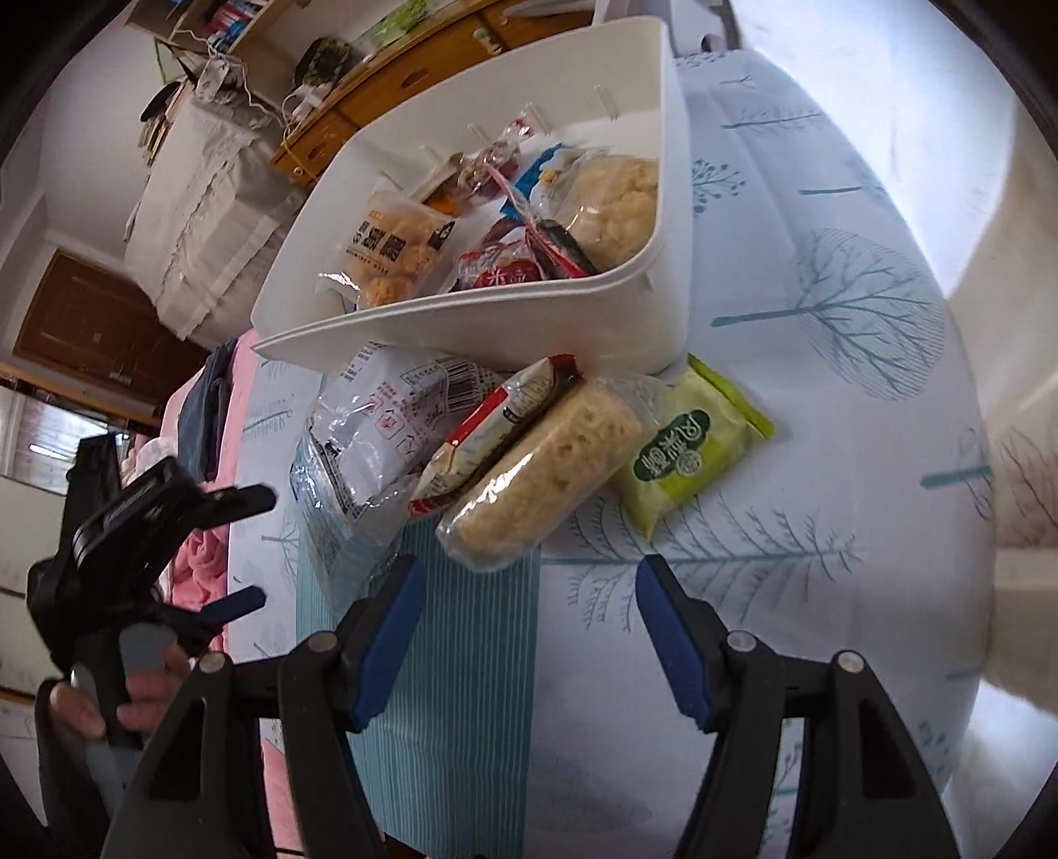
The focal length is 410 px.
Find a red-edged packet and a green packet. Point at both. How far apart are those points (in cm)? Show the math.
Red-edged packet: at (527, 395), depth ≈ 13.8 cm
Green packet: at (707, 419), depth ≈ 15.2 cm
Difference across the image ≈ 7.3 cm
Depth difference = 15.2 - 13.8 = 1.4 cm
Total distance = √(difference across the image² + depth difference²) = √(7.3² + 1.4²) = 7.4 cm
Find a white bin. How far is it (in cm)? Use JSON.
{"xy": [626, 305], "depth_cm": 11.8}
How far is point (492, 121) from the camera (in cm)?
25.8
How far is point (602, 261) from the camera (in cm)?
18.3
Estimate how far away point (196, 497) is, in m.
0.145
